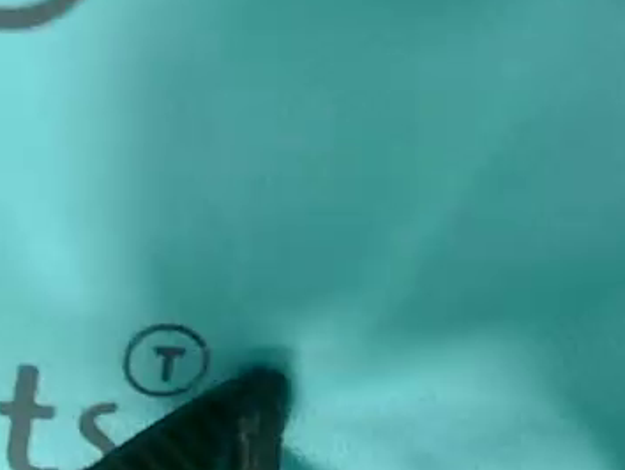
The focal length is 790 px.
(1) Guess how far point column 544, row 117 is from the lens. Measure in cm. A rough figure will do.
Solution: about 11 centimetres
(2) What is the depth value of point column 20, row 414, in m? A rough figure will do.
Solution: about 0.13 metres
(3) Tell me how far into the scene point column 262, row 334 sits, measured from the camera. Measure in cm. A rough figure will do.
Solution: about 12 centimetres
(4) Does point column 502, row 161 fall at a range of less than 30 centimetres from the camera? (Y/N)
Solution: Y
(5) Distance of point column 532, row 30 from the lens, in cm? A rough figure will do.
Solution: about 10 centimetres
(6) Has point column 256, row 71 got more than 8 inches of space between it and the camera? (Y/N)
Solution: N
